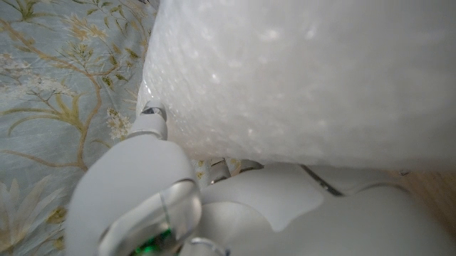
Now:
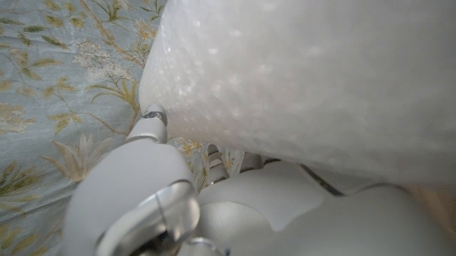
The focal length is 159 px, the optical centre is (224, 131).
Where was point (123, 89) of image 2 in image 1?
[59, 108]
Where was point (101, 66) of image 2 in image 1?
[19, 82]
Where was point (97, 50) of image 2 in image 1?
[8, 61]
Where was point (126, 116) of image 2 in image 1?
[70, 141]
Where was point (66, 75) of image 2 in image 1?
out of view
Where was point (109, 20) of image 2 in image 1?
[22, 19]
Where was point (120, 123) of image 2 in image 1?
[62, 152]
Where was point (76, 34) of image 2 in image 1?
out of view
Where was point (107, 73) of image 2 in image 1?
[29, 90]
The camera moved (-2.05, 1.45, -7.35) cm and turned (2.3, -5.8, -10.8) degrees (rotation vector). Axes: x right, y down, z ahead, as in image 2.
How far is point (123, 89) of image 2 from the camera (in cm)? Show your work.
In image 1: (59, 108)
Lens distortion: small
With the camera's turn undone = (59, 108) rotated by (-2.3, 5.8, 10.8) degrees = (96, 90)
Shift in x = 96 - 123 = -27 px
Pixels from centre = 96 - 224 = -128 px
Depth = (focal length * move right - pixels from centre * move ahead) / shift = (159 * (-2.05) - (-128) * (-7.35)) / (-27) = (-325.95 - 940.8) / (-27) = -1266.75 / (-27) = 46.9 cm
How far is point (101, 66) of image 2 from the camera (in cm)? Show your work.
In image 1: (19, 82)
Lens distortion: small, but non-square pixels can throw off triangulation
Depth ≈ 45.7 cm
